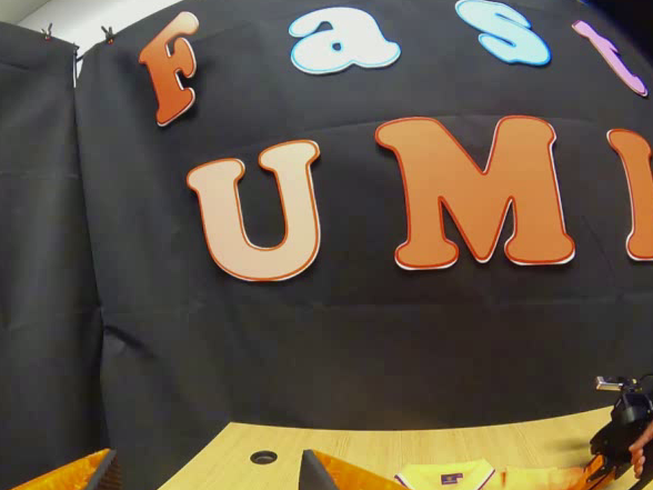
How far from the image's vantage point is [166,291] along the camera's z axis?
2.729 feet

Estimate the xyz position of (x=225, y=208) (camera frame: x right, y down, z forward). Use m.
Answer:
(-0.239, -0.104, 0.837)

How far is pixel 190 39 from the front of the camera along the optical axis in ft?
2.831

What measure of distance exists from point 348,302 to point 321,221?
0.208m

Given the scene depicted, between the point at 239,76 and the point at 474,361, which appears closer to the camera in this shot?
the point at 474,361

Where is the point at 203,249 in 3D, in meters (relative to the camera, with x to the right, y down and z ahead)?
(-0.312, 0.010, 0.871)

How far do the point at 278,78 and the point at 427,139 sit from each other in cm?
39.2

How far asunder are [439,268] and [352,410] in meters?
0.422

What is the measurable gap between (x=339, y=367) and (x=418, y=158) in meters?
0.550

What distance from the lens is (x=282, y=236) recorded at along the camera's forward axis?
0.816m

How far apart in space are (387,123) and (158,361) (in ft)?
2.829

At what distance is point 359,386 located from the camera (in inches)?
30.26

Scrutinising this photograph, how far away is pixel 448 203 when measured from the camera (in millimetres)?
721

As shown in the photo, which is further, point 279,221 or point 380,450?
point 279,221

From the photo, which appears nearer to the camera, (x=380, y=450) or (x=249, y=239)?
(x=380, y=450)

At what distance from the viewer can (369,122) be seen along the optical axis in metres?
0.760

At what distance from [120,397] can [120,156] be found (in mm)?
773

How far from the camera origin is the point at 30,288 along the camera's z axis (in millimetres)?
589

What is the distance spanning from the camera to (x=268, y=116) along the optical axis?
0.817 meters

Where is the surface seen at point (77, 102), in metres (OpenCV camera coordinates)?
(-0.720, -0.566, 0.849)

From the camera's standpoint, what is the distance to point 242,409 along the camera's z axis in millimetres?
816
